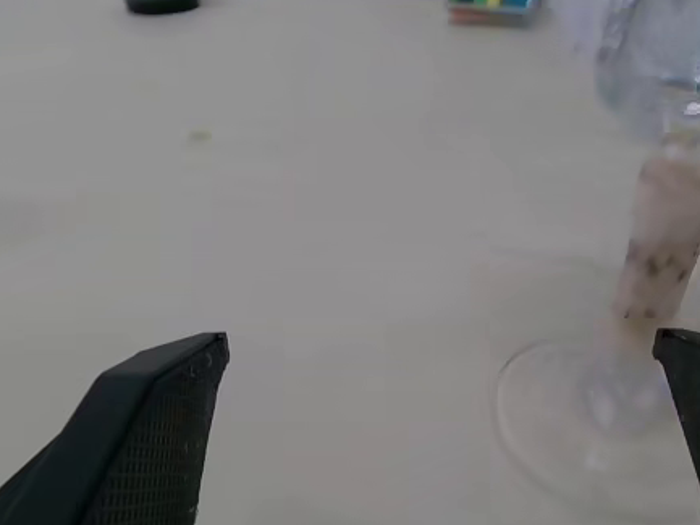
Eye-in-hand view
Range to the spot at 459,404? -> 210 mm
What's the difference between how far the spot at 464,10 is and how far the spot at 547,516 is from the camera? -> 435 mm
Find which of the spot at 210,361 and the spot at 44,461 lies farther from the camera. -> the spot at 210,361
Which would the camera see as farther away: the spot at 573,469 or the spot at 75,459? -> the spot at 573,469
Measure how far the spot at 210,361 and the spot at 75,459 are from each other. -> 35 mm
